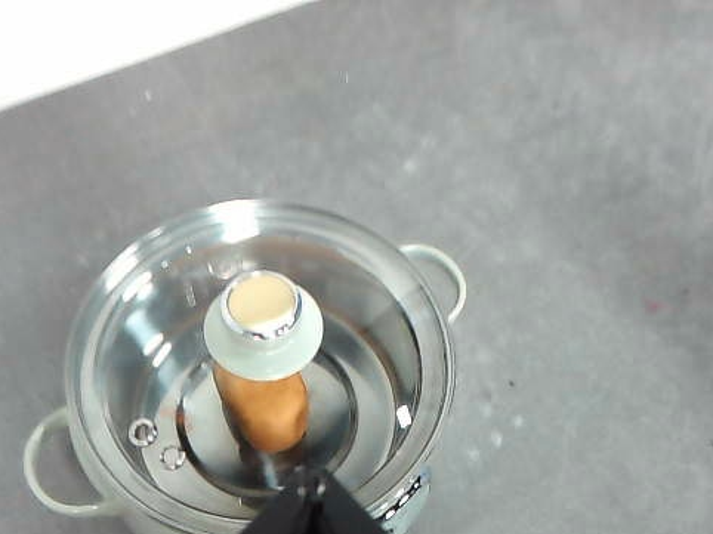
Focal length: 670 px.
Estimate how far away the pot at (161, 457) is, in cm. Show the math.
Actual size ≈ 23.6 cm
Edge pixels: (72, 330), (431, 450)
Apparent size = √((431 - 72)² + (450 - 330)²) = 379 px
Depth = focal length · actual size / apparent size = 670 · 23.6 / 379 = 41.7 cm
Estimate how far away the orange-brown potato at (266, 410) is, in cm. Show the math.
Actual size ≈ 5.6 cm
Edge pixels: (227, 407), (307, 415)
Apparent size = √((307 - 227)² + (415 - 407)²) = 80 px
Depth = focal length · actual size / apparent size = 670 · 5.6 / 80 = 46.9 cm
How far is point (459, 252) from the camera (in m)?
0.64
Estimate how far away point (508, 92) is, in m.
0.75
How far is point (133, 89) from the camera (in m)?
0.73
